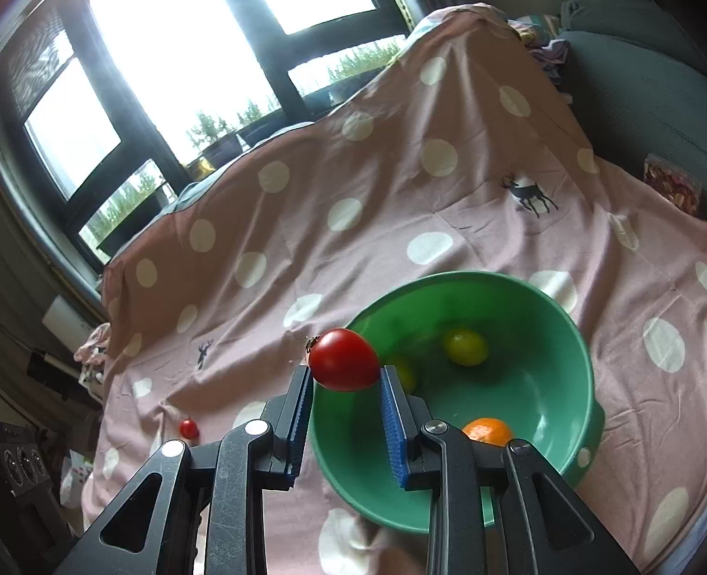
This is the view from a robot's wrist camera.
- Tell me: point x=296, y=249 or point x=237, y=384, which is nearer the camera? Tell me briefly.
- It's point x=237, y=384.
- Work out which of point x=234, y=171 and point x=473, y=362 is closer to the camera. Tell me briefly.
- Point x=473, y=362, it seems.
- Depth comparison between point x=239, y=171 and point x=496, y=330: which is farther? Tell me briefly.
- Point x=239, y=171 is the farther one.
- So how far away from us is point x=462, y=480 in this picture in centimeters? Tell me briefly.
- Roughly 5.3 cm.
